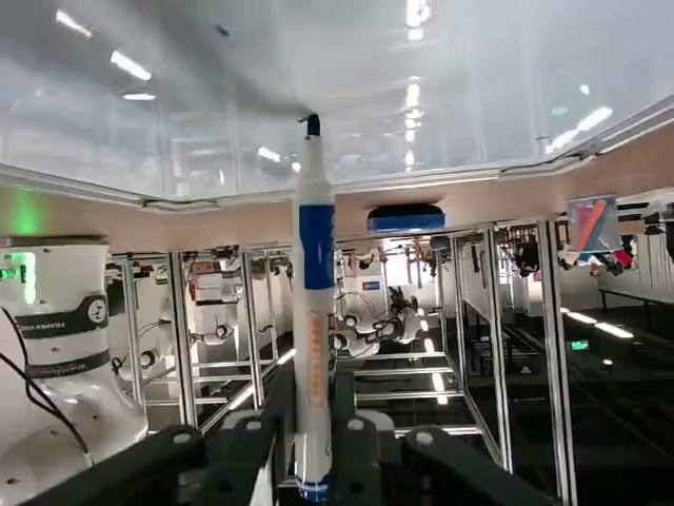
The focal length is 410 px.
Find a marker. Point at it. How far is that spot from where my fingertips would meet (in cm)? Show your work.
Where the fingertips would meet: at (317, 391), depth ≈ 15.6 cm
Marker: at (314, 200), depth ≈ 13.2 cm
Forward = object depth − fingertip depth = 13.2 − 15.6 = -2.4 cm
Right of the fingertips ≈ 0.0 cm
Down from the fingertips ≈ -6.9 cm
Distance = √(forward² + right² + down²) = √((-2.4)² + 0.0² + (-6.9)²) = 7.3 cm
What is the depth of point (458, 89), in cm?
13.6
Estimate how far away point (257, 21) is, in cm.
8.7
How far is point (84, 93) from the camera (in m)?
0.114
